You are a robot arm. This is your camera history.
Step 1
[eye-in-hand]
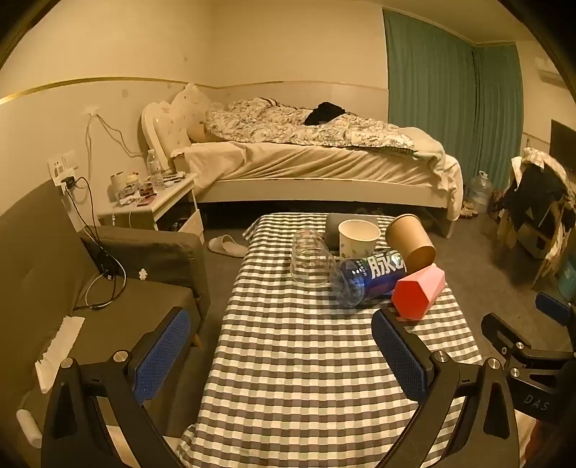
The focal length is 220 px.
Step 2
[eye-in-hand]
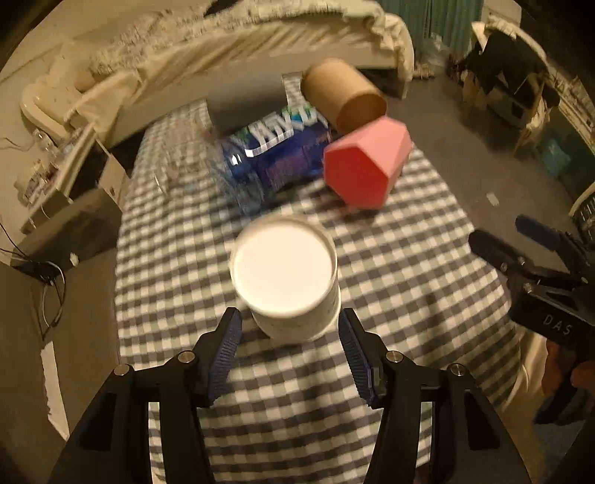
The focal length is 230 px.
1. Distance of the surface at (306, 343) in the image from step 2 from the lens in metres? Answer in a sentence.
The surface at (306, 343) in the image from step 2 lies at roughly 0.17 metres from the camera.
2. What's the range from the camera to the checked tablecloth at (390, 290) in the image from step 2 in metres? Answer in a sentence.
The camera sees the checked tablecloth at (390, 290) in the image from step 2 at a depth of 0.18 metres.
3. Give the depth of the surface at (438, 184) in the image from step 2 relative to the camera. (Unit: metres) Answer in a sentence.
The surface at (438, 184) in the image from step 2 lies at roughly 0.22 metres from the camera.
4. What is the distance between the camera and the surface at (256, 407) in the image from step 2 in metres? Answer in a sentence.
Measured from the camera, the surface at (256, 407) in the image from step 2 is 0.15 metres away.
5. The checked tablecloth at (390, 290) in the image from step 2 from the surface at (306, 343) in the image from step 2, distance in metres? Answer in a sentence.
The vector from the checked tablecloth at (390, 290) in the image from step 2 to the surface at (306, 343) in the image from step 2 has a length of 0.08 metres.
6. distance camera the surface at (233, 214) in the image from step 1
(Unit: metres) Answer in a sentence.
The surface at (233, 214) in the image from step 1 appears at a camera distance of 1.69 metres.
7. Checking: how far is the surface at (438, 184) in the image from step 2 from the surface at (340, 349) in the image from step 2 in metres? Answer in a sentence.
The distance of the surface at (438, 184) in the image from step 2 from the surface at (340, 349) in the image from step 2 is about 0.21 metres.
